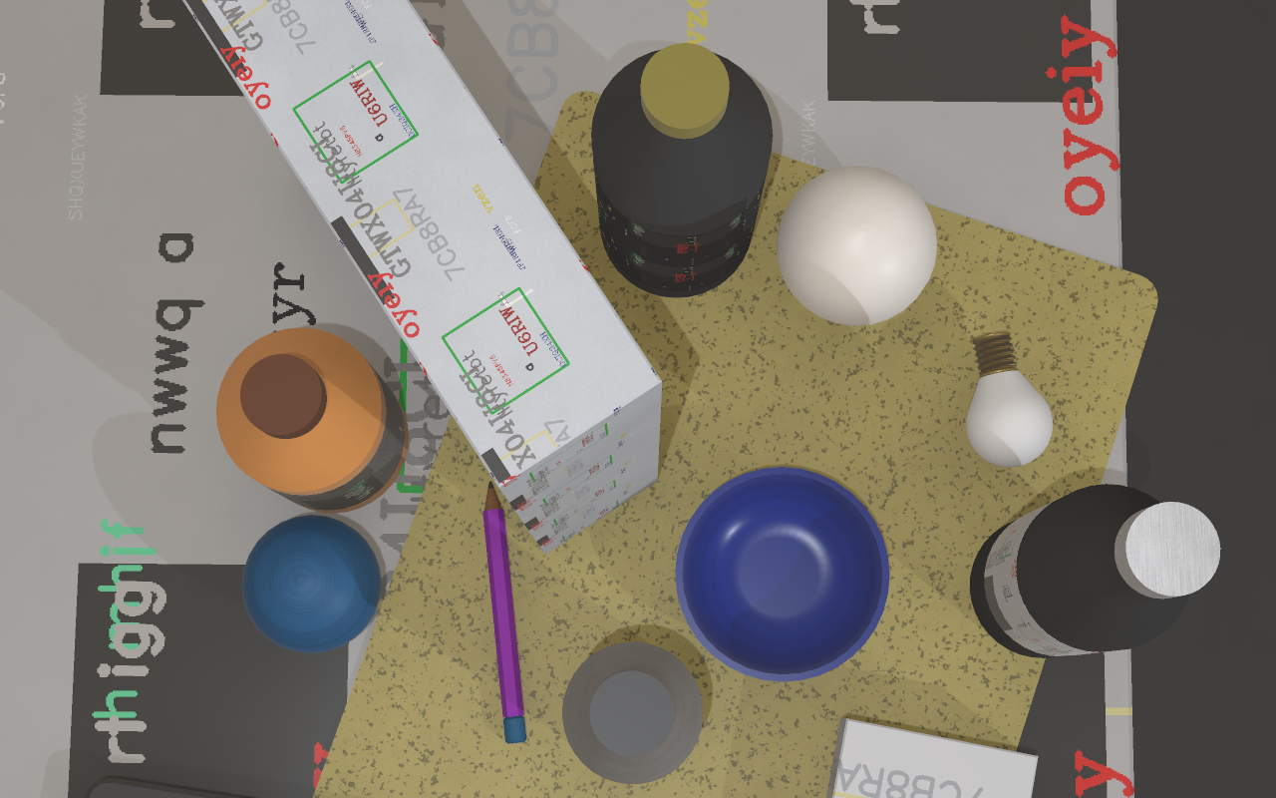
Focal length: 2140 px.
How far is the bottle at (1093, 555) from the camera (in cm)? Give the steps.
Actual span ≈ 5.9 cm
Edges: (1086, 487), (1104, 651)
Span in the image = sqrt((1104 - 1086)^2 + (651 - 487)^2) = 165 px
Depth = focal length * actual span / span in the image = 2140 * 5.9 / 165 = 76.5 cm
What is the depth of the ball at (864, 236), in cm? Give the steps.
Actual span ≈ 6.5 cm
Edges: (800, 301), (913, 189)
Span in the image = sqrt((913 - 800)^2 + (301 - 189)^2) = 159 px
Depth = focal length * actual span / span in the image = 2140 * 6.5 / 159 = 87.5 cm
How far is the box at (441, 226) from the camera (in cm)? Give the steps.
Actual span ≈ 5.7 cm
Edges: (362, 278), (523, 173)
Span in the image = sqrt((523 - 362)^2 + (278 - 173)^2) = 192 px
Depth = focal length * actual span / span in the image = 2140 * 5.7 / 192 = 63.5 cm
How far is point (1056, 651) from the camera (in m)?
0.831
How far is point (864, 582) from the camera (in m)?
0.893
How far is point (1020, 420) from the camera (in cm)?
88.1
